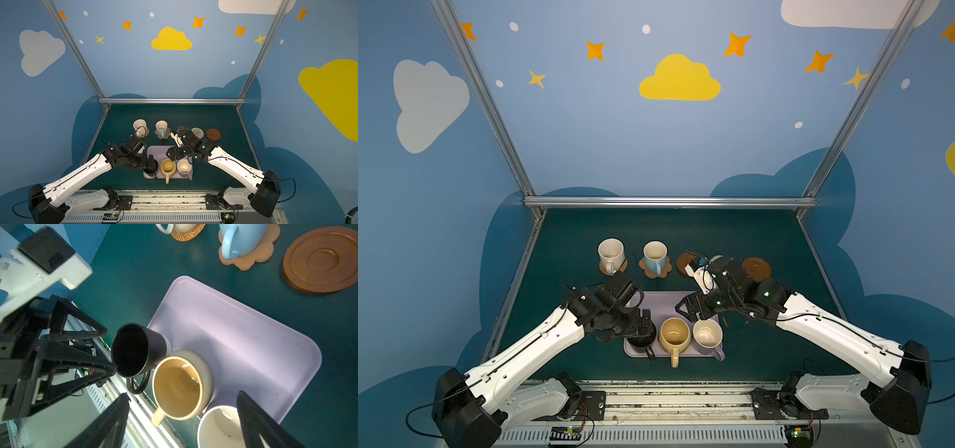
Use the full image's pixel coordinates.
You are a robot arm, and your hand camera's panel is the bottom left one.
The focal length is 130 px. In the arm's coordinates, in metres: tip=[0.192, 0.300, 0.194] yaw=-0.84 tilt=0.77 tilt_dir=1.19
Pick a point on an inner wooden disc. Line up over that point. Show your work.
Inner wooden disc: pixel (321, 259)
Spot straight below the gripper: (205, 377)
Error right in the image ≈ 0.196 m
Error up in the image ≈ 0.179 m
Image right, in the arm's axes = (cos(yaw), sin(yaw)) = (cos(-0.84), sin(-0.84)) = (0.667, -0.745)
Image up, in the arm's axes = (-sin(yaw), cos(yaw)) = (0.745, 0.667)
Move = error right × image right + error up × image up = 0.196 × (0.667, -0.745) + 0.179 × (0.745, 0.667) = (0.264, -0.027) m
New position = tip + move = (0.192, 0.300) + (0.264, -0.027) = (0.456, 0.273) m
Distance to move = √(0.264² + (-0.027)²) = 0.265 m
Lined up already (within 0.02 m)? 0.265 ≥ 0.02, so no
